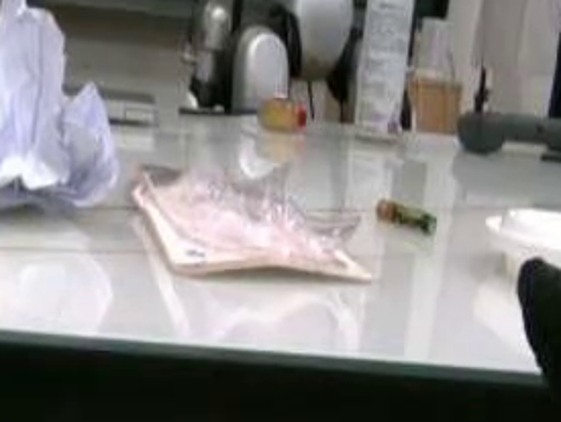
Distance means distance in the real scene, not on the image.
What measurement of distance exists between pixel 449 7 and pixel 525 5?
0.356m

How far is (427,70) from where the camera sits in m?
2.551

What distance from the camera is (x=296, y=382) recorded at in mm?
264

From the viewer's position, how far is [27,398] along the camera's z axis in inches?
9.72

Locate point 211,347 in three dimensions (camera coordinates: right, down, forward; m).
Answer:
(-0.027, 0.040, 0.256)

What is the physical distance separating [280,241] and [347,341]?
0.273 feet

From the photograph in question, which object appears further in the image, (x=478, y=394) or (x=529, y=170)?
(x=529, y=170)

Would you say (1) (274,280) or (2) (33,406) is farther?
(1) (274,280)

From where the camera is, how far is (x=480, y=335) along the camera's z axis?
0.310 m

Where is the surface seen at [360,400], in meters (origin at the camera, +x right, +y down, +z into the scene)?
(0.031, 0.057, 0.271)

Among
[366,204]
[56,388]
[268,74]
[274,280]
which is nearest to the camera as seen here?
[56,388]

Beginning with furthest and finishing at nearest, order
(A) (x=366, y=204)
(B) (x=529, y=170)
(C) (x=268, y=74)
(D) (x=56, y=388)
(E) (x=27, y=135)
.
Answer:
(C) (x=268, y=74) > (B) (x=529, y=170) > (A) (x=366, y=204) > (E) (x=27, y=135) > (D) (x=56, y=388)

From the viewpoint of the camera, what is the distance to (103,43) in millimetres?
2562

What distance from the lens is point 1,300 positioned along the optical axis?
260 millimetres

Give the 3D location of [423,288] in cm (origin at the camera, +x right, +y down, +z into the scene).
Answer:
(7.3, 3.1, 36.0)

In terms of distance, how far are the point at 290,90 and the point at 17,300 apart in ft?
3.225

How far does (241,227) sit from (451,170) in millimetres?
439

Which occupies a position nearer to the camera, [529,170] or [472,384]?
[472,384]

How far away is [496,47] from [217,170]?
6.670 ft

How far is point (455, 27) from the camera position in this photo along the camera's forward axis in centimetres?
258.5

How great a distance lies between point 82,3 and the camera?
239.7cm

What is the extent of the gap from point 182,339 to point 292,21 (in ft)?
3.209

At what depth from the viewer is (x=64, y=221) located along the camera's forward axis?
0.370 metres
